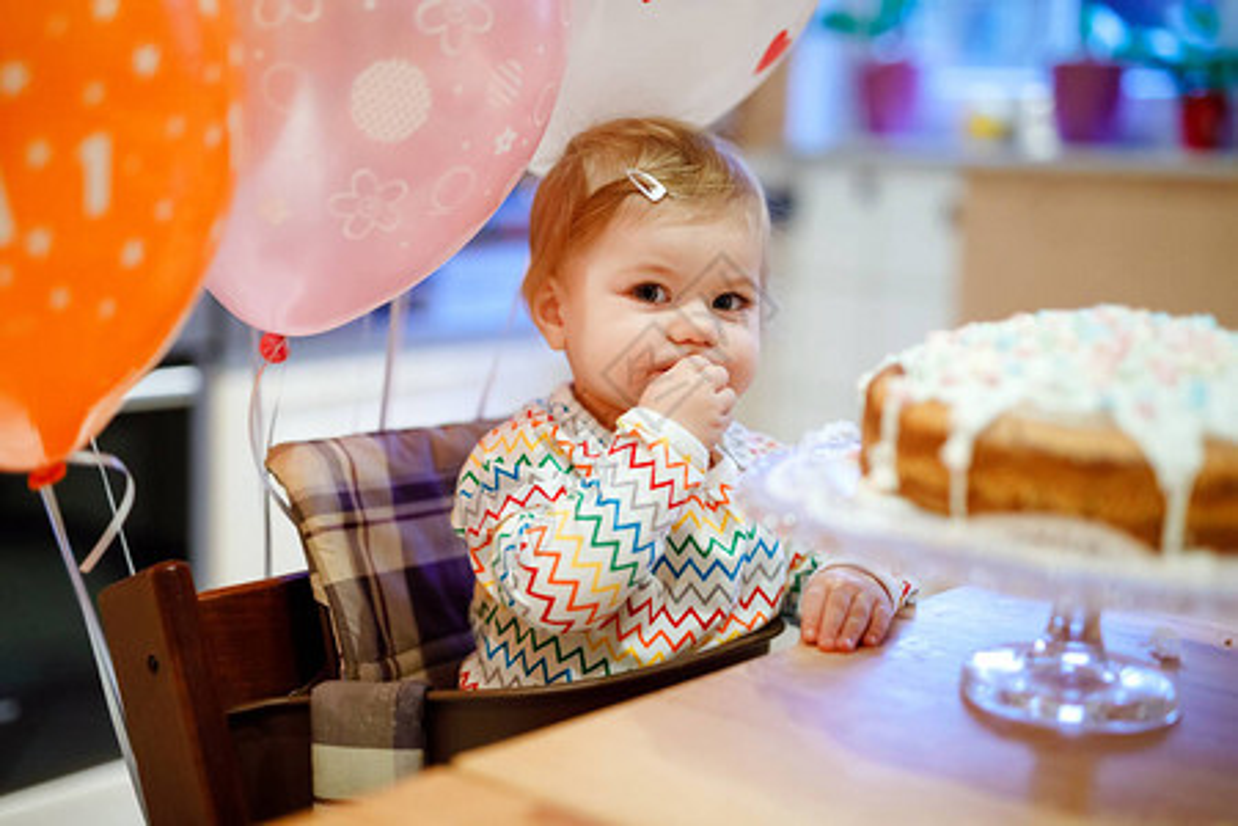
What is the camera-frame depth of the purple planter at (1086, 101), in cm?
367.0
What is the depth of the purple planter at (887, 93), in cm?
416.0
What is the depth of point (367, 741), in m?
1.14
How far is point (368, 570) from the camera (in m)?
1.33
